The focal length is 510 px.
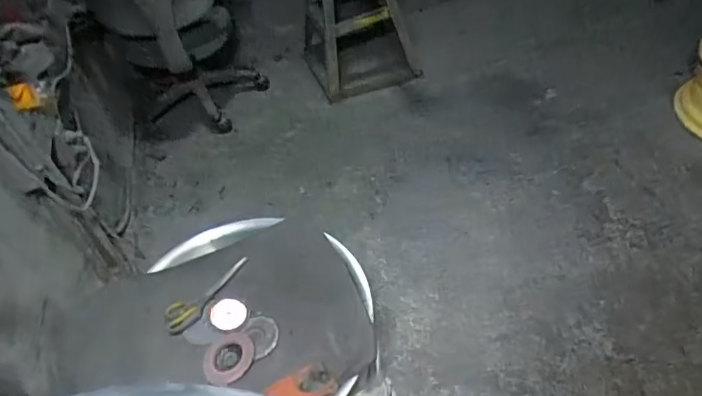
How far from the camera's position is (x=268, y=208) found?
5.123ft

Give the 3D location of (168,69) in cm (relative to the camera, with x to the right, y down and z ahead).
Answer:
(-60.1, -42.3, 166.9)

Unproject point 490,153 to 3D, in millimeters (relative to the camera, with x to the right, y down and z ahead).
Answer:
(439, -139, 1594)

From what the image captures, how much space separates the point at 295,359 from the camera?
839 millimetres

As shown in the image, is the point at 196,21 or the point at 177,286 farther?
the point at 196,21

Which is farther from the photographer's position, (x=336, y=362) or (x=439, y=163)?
(x=439, y=163)

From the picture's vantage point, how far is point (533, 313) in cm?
125.1

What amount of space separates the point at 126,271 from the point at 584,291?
119.8cm

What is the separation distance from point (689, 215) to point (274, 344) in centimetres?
119.3

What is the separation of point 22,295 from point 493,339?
3.313ft

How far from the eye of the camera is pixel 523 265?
1339 mm

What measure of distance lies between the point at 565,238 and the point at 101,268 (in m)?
1.230

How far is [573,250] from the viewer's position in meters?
1.353

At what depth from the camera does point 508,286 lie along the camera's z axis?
4.302ft

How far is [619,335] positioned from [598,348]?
61mm

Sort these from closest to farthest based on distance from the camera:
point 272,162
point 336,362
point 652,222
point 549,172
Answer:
point 336,362, point 652,222, point 549,172, point 272,162

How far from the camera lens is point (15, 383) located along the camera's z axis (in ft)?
2.927

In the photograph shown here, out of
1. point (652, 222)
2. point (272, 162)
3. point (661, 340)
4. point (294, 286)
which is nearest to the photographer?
point (294, 286)

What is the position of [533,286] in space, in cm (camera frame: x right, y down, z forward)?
(47.1, 22.9, 130.6)

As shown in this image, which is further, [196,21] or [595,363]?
[196,21]

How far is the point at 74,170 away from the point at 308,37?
36.15 inches

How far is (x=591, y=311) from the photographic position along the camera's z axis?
4.056 ft

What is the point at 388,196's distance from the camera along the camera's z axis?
1517 mm
